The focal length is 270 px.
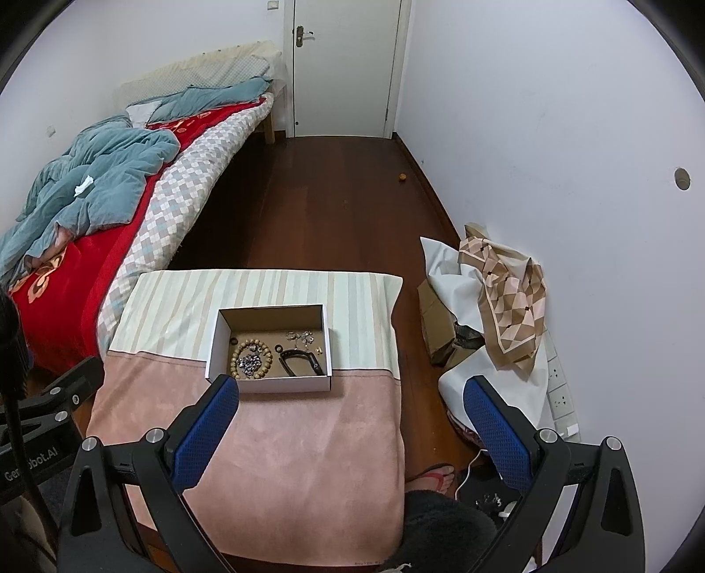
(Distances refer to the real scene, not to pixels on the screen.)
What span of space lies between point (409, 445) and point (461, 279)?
0.564 meters

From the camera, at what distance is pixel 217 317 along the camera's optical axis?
39.6 cm

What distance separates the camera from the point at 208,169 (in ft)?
2.738

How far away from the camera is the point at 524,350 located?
0.636 meters

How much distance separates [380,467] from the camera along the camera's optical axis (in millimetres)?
347

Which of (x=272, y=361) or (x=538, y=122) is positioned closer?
(x=272, y=361)

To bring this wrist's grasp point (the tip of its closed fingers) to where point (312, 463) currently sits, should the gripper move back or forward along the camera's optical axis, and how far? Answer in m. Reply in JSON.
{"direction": "forward", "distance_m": 0.216}

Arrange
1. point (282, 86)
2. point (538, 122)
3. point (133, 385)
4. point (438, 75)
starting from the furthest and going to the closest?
point (282, 86) → point (438, 75) → point (538, 122) → point (133, 385)

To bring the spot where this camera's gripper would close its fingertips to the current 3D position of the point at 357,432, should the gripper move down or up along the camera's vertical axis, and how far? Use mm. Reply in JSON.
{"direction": "down", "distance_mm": 165}

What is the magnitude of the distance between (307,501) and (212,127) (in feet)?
5.022

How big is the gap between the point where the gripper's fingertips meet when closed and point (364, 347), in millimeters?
339

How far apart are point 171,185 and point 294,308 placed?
697 mm

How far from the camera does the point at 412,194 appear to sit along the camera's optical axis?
62.59 inches

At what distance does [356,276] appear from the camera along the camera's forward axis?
1.835ft

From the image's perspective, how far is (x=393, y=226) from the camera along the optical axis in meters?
1.385

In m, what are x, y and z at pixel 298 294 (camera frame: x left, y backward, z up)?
(0.100, -0.521, 0.011)

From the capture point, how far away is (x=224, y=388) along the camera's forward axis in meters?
0.099

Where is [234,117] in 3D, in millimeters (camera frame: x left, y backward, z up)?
(635, -1151, 1003)

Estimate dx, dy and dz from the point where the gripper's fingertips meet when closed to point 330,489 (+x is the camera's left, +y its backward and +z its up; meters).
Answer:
(0.030, -0.194, -0.238)

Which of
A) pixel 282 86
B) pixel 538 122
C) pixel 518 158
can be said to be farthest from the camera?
pixel 282 86

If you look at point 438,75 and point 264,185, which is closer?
point 438,75

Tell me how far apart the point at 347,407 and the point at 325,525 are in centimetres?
19.4

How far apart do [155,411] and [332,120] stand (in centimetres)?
239.1

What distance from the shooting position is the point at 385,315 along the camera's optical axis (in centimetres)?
52.4

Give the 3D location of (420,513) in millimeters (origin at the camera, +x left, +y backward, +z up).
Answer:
(-112, -322, -339)

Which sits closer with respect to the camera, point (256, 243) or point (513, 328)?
point (513, 328)

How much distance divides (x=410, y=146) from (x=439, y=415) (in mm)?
1857
